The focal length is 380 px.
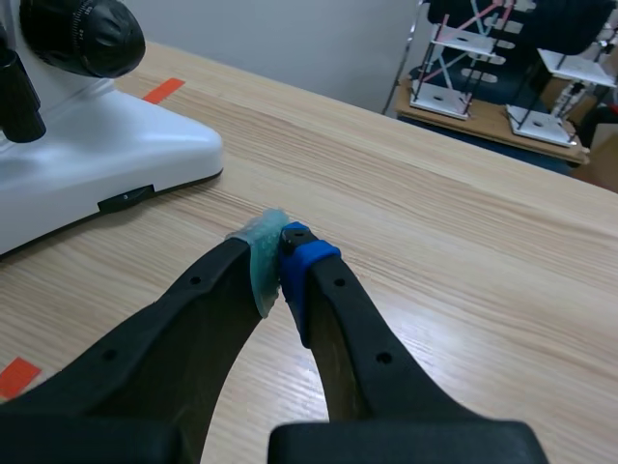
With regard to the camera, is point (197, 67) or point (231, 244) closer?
point (231, 244)

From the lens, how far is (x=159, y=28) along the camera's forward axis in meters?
1.05

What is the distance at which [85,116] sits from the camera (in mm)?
282

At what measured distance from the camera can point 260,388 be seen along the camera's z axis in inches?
9.28

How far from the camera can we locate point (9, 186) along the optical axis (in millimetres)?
238

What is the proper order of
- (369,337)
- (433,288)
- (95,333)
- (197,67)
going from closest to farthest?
(369,337) → (95,333) → (433,288) → (197,67)

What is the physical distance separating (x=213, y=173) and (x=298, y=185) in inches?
3.09

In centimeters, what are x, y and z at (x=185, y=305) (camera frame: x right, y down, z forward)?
(-2.7, 1.6, 8.0)

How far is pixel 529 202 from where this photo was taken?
38.8 centimetres

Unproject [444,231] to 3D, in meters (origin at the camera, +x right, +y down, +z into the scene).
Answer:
(0.118, 0.001, 0.345)

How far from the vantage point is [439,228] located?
0.35 meters

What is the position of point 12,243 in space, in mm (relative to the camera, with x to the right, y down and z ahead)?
(-206, 9, 254)

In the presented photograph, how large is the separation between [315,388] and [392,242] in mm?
143

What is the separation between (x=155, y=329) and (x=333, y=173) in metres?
0.32

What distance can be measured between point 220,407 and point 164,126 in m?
0.22

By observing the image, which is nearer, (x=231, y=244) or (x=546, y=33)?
(x=231, y=244)

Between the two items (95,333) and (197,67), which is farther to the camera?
(197,67)

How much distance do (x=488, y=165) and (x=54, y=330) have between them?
1.392ft

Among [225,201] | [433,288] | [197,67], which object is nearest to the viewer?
[433,288]

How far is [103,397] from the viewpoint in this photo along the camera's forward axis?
56mm

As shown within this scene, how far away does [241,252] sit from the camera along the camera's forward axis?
10.3cm

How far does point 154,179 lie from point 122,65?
3.57 inches

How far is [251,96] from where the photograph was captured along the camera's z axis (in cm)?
44.8
